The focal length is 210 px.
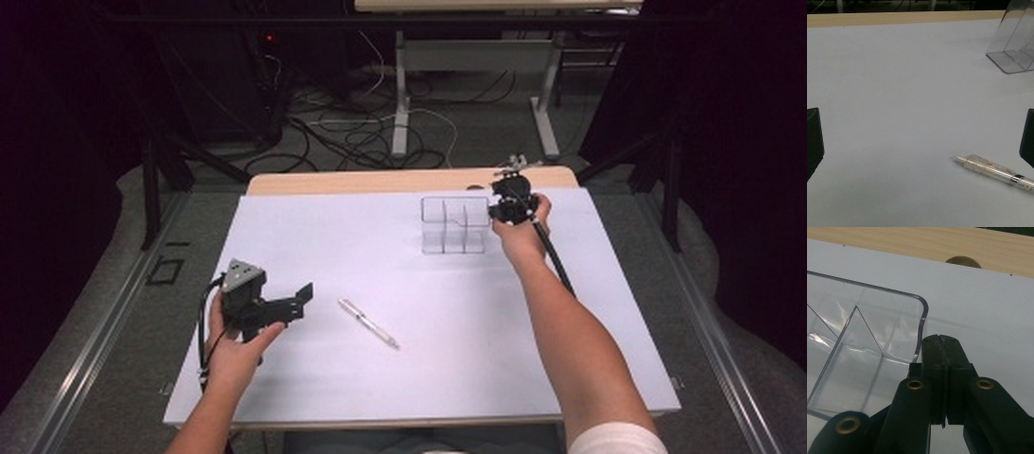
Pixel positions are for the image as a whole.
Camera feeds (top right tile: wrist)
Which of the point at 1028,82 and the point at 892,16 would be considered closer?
the point at 1028,82

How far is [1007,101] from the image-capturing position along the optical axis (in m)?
0.287

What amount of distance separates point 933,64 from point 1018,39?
0.131 m

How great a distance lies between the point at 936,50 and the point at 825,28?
0.619 ft

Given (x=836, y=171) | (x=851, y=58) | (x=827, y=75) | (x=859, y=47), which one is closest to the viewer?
(x=836, y=171)

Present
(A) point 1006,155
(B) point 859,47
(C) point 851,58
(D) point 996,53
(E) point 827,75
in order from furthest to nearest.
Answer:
(D) point 996,53 > (B) point 859,47 > (C) point 851,58 > (E) point 827,75 > (A) point 1006,155

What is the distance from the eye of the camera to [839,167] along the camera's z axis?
0.590ft

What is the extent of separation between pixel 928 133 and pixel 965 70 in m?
0.144

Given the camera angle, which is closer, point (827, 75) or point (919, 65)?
point (827, 75)

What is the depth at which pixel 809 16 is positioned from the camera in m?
0.387

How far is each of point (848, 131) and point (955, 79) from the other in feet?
0.550

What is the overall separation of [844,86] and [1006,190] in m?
0.210

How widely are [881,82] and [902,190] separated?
0.469ft

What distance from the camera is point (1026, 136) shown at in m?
0.097

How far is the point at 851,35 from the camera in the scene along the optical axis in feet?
1.084

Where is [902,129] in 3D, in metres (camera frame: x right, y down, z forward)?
(-0.019, 0.018, 0.222)

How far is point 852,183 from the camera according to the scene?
0.173 meters

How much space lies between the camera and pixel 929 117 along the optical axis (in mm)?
241

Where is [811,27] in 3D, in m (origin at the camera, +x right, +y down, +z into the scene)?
(-0.198, -0.155, 0.358)

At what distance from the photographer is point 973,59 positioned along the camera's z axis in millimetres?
349

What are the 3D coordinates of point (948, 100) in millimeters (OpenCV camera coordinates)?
(35, -16, 266)

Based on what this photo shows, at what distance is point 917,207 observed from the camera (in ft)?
0.561

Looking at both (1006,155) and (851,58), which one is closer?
(1006,155)
